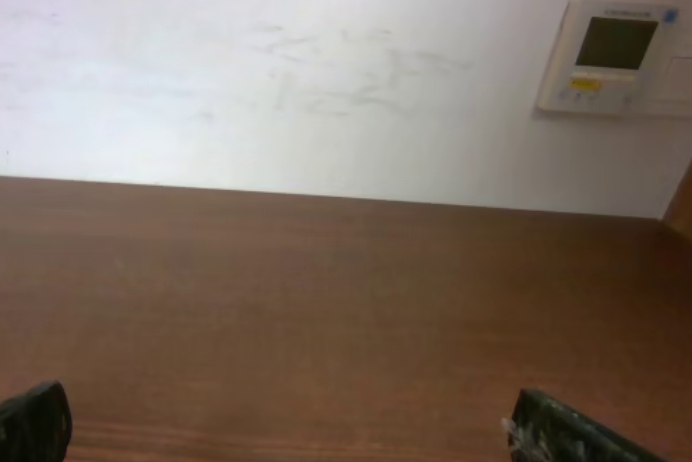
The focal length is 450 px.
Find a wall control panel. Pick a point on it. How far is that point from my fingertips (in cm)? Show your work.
Where the fingertips would meet: at (292, 410), depth ≈ 9.5 cm
Wall control panel: at (618, 55), depth ≈ 54.1 cm
Forward = object depth − fingertip depth = 54.1 − 9.5 = 44.6 cm
Right of the fingertips ≈ 39.3 cm
Down from the fingertips ≈ -26.3 cm
Straight-line distance = √(forward² + right² + down²) = √(44.6² + 39.3² + (-26.3)²) = 65.0 cm
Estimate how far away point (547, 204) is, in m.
0.649
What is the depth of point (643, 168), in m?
0.623
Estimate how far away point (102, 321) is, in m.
0.373
